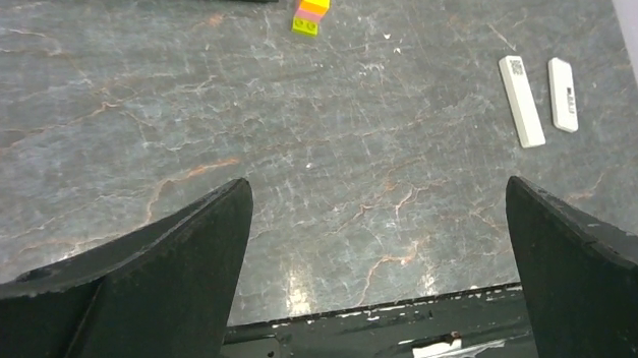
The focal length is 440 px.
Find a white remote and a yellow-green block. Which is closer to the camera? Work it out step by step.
White remote: at (524, 112), depth ≈ 68.5 cm
Yellow-green block: at (305, 27), depth ≈ 55.0 cm
Comparison: 55.0 < 68.5
Answer: yellow-green block
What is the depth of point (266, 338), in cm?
42.9
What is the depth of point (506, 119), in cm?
68.5
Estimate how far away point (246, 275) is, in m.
0.440
